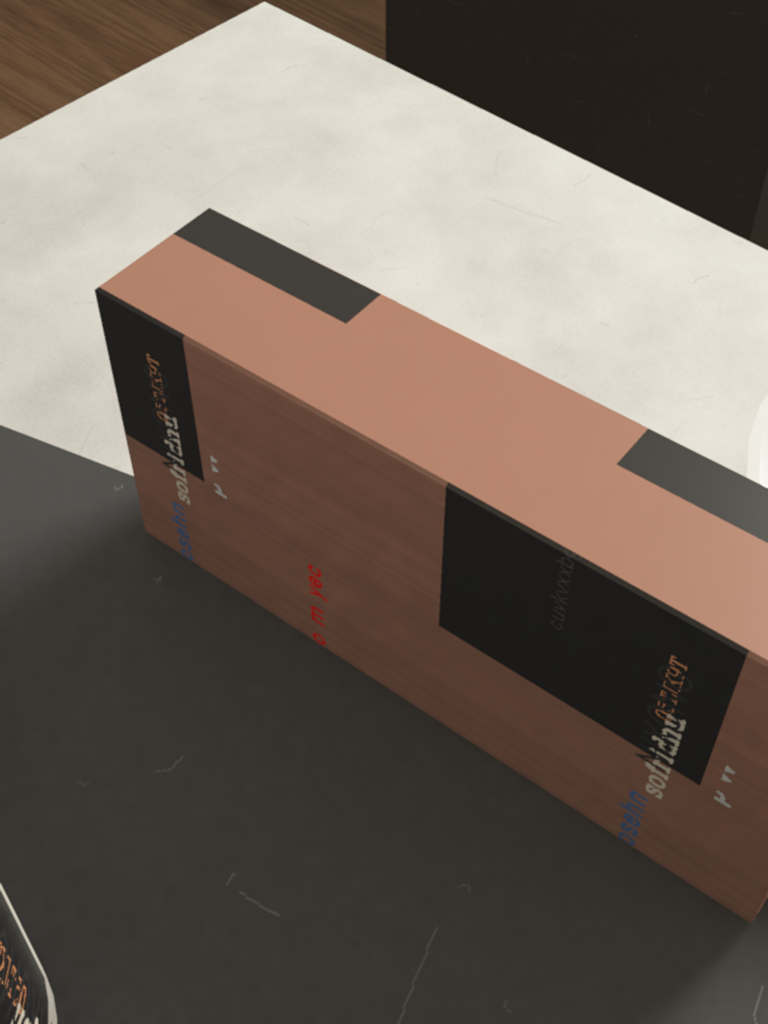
- What is the depth value of the spot at [335, 607]? Tell me briefly.
- About 327 millimeters.
- Give an estimate of the distance between the spot at [167, 331] and the spot at [436, 2]. Tell me briefly.
- 1424 millimeters
- Of the spot at [739, 553] and the spot at [167, 331], which one is farther from the camera? Answer in a sentence.
- My answer is the spot at [167, 331].
- What's the distance between the spot at [522, 188] and the spot at [739, 553]? Tell me briefly.
- 253 millimeters or so.
- Is it the spot at [436, 2] or the spot at [612, 671] that's closer to the camera? Tell me briefly.
- The spot at [612, 671].
- For the spot at [571, 497] and the spot at [522, 188], whose distance to the camera is larger? Tell me briefly.
- The spot at [522, 188].
